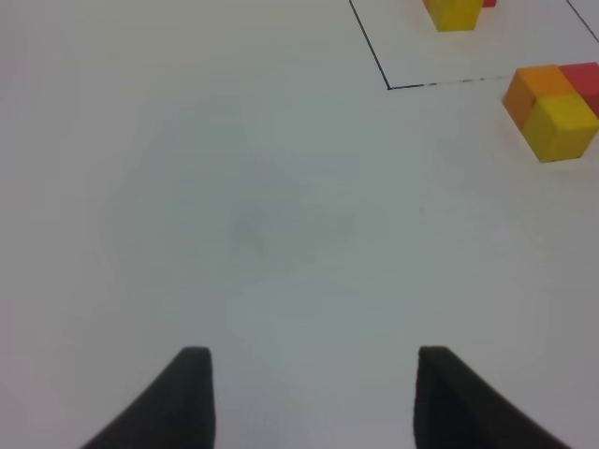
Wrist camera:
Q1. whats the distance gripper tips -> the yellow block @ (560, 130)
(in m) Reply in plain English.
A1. From the end effector fingertips to the yellow block @ (560, 130) it is 0.420 metres.

